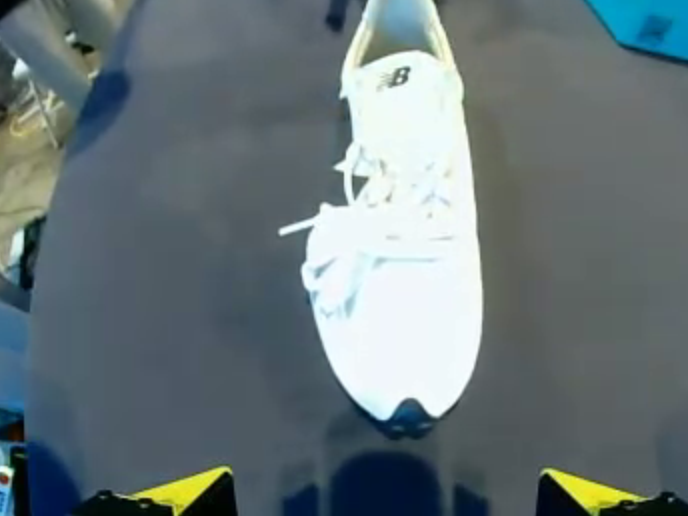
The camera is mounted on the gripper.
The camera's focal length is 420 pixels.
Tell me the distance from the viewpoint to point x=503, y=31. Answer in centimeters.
39.7 centimeters.
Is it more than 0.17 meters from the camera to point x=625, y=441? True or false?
True.
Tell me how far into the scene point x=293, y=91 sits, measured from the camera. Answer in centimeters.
37.3 centimeters.
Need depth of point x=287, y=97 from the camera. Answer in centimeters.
37.0 centimeters.
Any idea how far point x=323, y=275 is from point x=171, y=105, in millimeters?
293 millimeters.
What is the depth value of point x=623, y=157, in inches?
12.4 inches.
